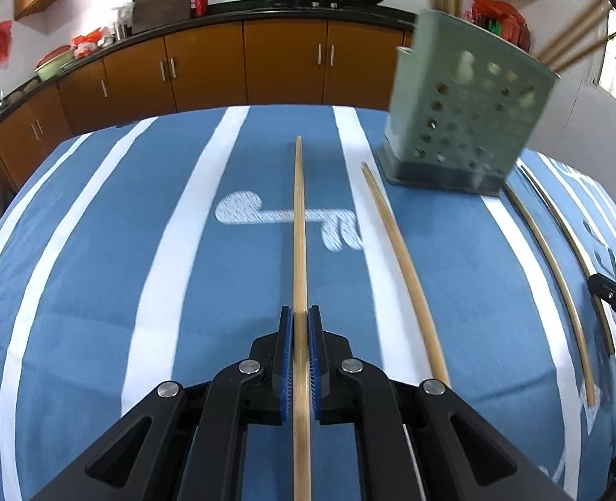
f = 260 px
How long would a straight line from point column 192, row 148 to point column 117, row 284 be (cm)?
approximately 15.6 cm
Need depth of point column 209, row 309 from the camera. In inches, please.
approximately 5.2 in
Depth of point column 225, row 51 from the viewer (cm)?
approximately 91.7 cm
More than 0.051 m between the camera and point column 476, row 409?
yep
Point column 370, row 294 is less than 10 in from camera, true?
yep
